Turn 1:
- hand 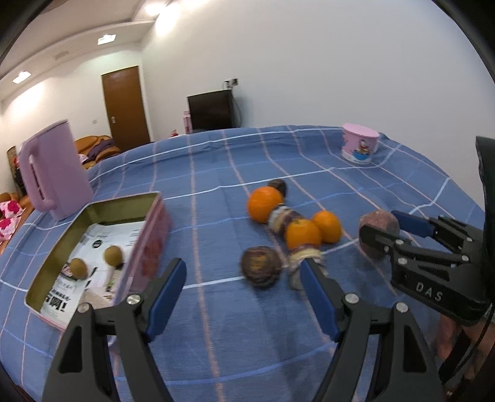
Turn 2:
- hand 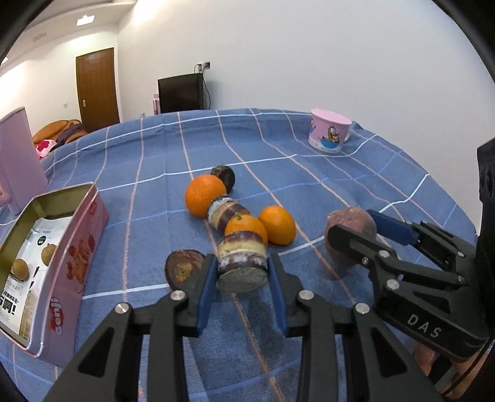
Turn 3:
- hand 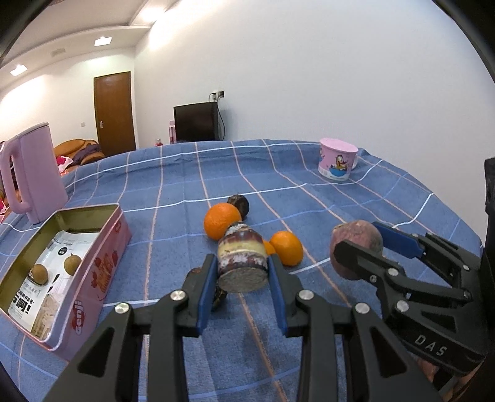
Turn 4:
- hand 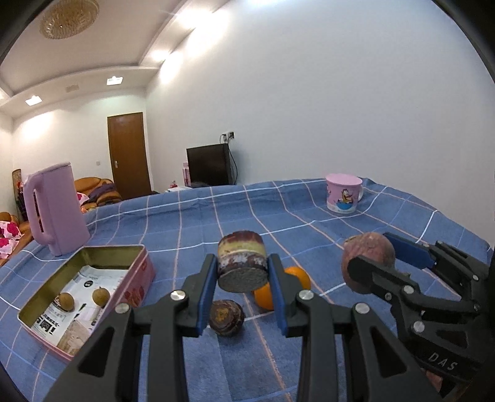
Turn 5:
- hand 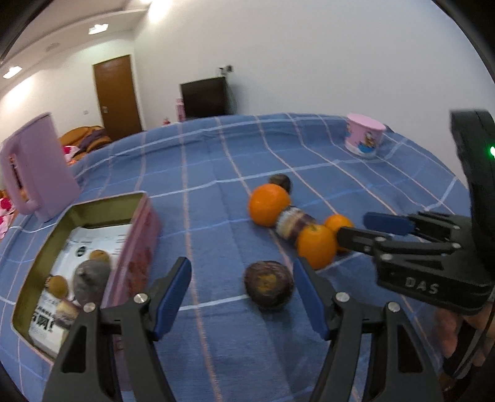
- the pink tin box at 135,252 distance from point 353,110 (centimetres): 119.9
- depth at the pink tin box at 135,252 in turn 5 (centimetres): 14.1
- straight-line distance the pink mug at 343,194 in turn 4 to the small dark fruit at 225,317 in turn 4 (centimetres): 39.7
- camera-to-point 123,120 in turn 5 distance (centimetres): 324.6
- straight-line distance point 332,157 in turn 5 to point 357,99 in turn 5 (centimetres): 83.1
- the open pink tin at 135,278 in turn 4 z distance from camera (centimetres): 19.0
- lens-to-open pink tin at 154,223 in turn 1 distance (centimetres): 19.3
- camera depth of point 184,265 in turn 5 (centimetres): 9.7
